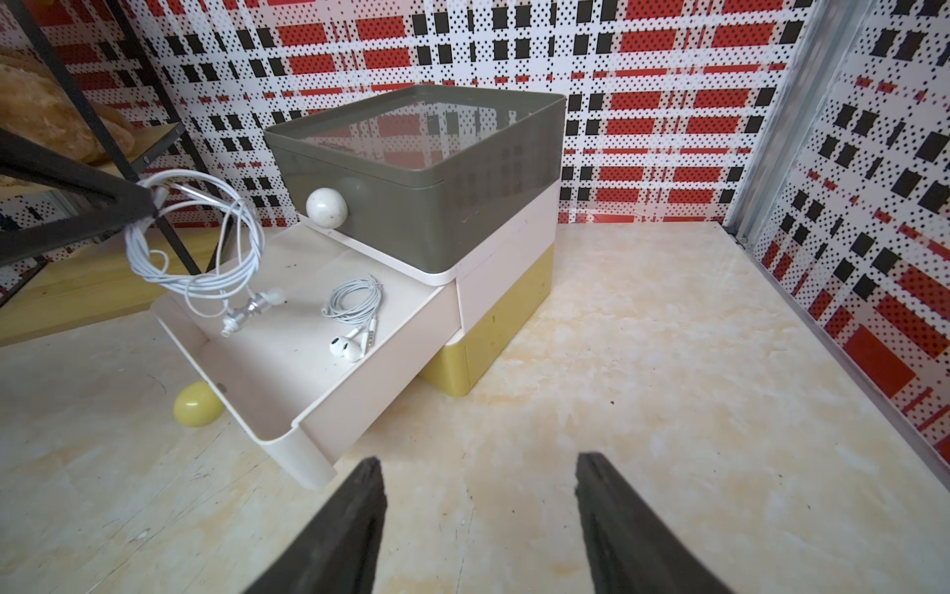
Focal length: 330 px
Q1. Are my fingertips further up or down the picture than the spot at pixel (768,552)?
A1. up

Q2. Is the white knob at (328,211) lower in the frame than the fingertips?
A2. no

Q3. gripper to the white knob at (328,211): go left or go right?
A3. left

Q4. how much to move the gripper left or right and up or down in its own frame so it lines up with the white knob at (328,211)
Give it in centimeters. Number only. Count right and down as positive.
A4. [-11.4, -2.7]

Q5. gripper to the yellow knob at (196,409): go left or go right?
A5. left

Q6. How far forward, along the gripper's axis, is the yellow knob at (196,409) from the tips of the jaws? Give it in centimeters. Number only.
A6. 10.3

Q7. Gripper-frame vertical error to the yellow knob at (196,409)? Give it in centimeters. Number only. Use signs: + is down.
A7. 7.8

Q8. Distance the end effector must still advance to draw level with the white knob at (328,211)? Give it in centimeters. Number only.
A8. 18.6

